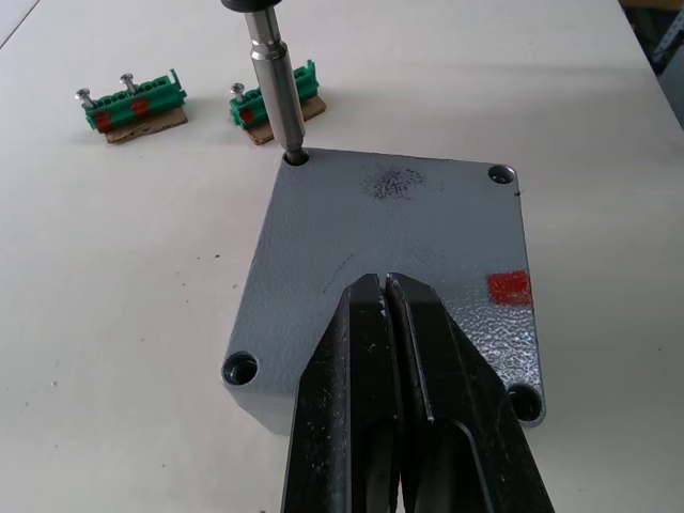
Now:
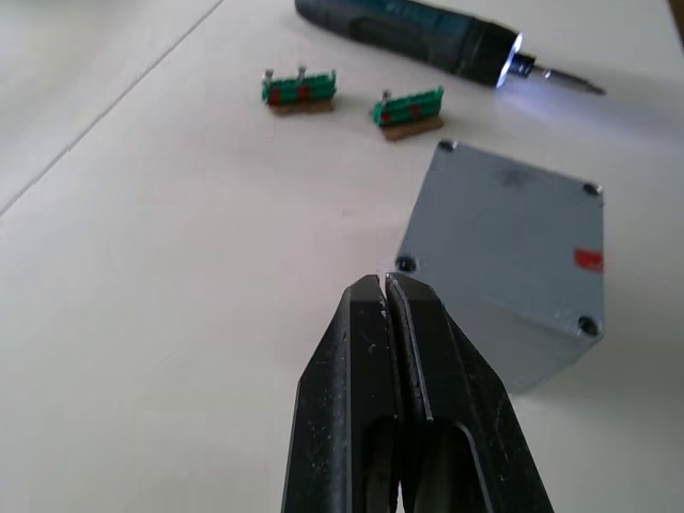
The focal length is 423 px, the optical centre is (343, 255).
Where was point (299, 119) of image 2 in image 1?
[145, 141]
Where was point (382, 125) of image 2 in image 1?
[246, 127]
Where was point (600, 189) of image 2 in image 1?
[511, 173]
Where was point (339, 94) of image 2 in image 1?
[190, 97]
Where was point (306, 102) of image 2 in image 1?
[149, 117]
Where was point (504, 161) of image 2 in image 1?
[379, 160]
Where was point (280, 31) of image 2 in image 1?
[112, 30]
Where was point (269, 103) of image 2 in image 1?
[102, 130]
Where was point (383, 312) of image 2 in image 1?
on the gripper
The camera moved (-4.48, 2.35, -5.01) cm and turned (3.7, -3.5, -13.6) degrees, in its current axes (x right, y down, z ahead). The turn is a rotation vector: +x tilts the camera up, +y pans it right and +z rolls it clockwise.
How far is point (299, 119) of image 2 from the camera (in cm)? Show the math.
In image 1: (145, 141)
Lens distortion: small
Corrected for the turn = (145, 141) rotated by (-3.7, 3.5, 13.6) degrees = (206, 134)
Disparity in x = 206 - 299 = -93 px
Pixels from centre = 206 - 343 = -137 px
Depth = (focal length × move right - pixels from centre × move ahead) / disparity = (423 × (-4.48) - (-137) × (-5.01)) / (-93) = (-1895.04 - 686.37) / (-93) = -2581.41 / (-93) = 27.8 cm
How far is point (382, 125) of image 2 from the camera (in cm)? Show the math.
In image 1: (246, 127)
Lens distortion: small
Corrected for the turn = (246, 127) rotated by (-3.7, 3.5, 13.6) degrees = (303, 142)
Disparity in x = 303 - 382 = -79 px
Pixels from centre = 303 - 343 = -40 px
Depth = (focal length × move right - pixels from centre × move ahead) / disparity = (423 × (-4.48) - (-40) × (-5.01)) / (-79) = (-1895.04 - 200.4) / (-79) = -2095.44 / (-79) = 26.5 cm
